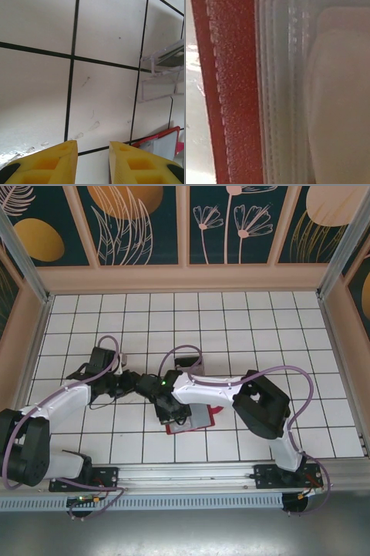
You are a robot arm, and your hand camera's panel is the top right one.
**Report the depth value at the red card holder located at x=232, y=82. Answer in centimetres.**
~8.8 cm

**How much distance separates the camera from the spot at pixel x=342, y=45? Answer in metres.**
~0.075 m

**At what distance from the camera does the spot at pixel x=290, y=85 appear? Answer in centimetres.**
~8.3 cm

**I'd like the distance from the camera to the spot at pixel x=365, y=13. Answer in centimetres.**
~7.2 cm

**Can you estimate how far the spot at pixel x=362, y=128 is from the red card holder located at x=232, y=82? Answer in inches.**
~1.2 in

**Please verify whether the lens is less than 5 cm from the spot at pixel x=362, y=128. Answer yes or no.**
no

